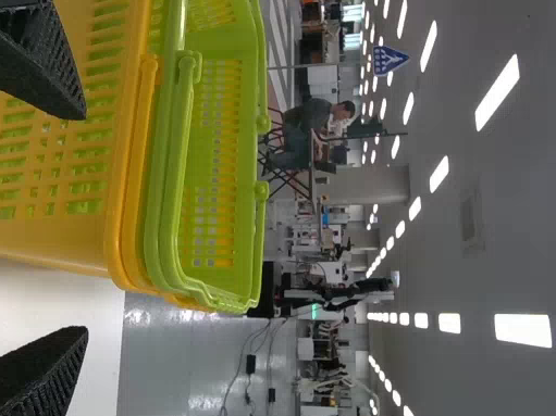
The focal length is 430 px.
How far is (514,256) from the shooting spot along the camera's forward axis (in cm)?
427.5

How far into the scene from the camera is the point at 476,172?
5.265 metres

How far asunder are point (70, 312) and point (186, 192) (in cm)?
19.2

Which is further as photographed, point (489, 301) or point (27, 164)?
point (489, 301)

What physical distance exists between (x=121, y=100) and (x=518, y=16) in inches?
189.98

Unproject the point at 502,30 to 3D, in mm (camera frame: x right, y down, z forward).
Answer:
(2262, -1799, 4480)

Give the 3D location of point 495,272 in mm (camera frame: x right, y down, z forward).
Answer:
(2352, 699, 4723)

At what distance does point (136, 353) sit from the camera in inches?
83.26

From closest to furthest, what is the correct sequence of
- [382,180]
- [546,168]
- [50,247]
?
1. [50,247]
2. [546,168]
3. [382,180]

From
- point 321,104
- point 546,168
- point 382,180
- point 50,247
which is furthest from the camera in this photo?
point 382,180

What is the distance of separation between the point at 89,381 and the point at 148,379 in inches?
76.19

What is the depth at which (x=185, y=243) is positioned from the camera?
1.565 feet

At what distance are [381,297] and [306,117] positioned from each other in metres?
2.118

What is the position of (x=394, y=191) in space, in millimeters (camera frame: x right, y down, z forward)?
(2188, -306, 8236)

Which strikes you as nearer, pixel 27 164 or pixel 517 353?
pixel 27 164

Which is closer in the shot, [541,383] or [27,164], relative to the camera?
[27,164]

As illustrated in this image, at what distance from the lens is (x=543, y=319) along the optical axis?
145.38 inches

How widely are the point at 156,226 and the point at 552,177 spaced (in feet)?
13.279

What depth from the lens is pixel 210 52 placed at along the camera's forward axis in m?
0.542

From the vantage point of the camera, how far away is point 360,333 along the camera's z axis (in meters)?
8.899

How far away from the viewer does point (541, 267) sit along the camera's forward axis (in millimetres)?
3753

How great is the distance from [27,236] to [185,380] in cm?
279.4

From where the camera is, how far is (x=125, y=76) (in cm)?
26.4
